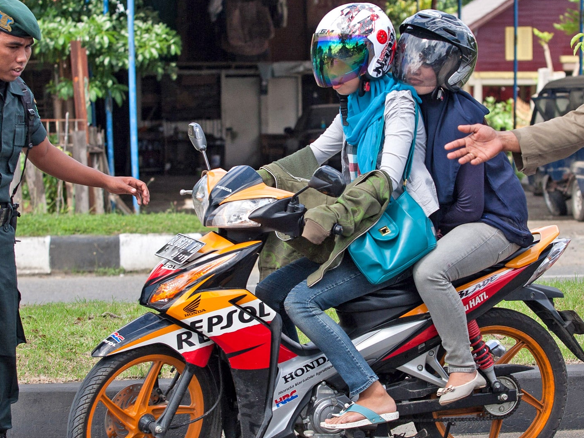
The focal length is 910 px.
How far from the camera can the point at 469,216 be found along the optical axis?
11.5 feet

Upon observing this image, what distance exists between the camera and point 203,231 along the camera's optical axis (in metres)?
9.84

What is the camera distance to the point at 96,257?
880 centimetres

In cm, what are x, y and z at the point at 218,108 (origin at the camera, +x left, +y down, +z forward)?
(185, -280, 2315)

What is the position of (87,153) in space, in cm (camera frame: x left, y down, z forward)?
(247, -80, 1120)

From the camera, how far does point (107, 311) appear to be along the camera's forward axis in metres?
5.91

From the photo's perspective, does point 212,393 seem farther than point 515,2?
No

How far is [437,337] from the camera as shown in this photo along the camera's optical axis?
3532mm

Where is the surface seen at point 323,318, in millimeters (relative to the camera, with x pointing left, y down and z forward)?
(-117, 367, 3375)

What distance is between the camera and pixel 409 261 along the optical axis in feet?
11.1

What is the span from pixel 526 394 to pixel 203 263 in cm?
148

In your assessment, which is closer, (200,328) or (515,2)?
(200,328)

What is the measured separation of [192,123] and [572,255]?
7.03 metres

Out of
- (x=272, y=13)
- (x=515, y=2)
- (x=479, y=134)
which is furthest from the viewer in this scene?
(x=272, y=13)

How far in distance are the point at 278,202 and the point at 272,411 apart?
0.81 metres

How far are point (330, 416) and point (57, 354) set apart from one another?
2.01 metres

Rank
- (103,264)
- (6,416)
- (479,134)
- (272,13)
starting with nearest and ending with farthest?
(479,134) < (6,416) < (103,264) < (272,13)

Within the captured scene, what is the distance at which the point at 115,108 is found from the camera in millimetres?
21346

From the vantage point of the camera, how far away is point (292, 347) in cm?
347

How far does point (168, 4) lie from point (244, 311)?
1946 cm

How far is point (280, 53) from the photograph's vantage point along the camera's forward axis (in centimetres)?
2334

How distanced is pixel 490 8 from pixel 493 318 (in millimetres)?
32014
